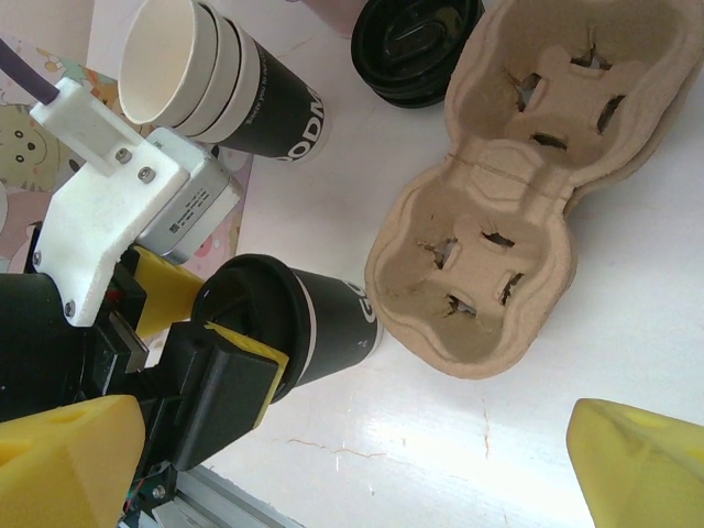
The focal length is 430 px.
**Question:** If someone who confuses left with right were asked to point at the object on the left here, which would they point at, the round black lid at (255, 298) or the loose black lid at (413, 50)?
**Answer:** The loose black lid.

**Question:** Coming at the cardboard cup carrier at (517, 187) from the side opposite the gripper: is that from the right or left in the image?
**Answer:** Right.

**Question:** With x counting up from the image's left edge, would assigning the loose black lid at (413, 50)'s x to the round black lid at (255, 298) by mistake give an x that is too large or too small?
**Answer:** Too large.

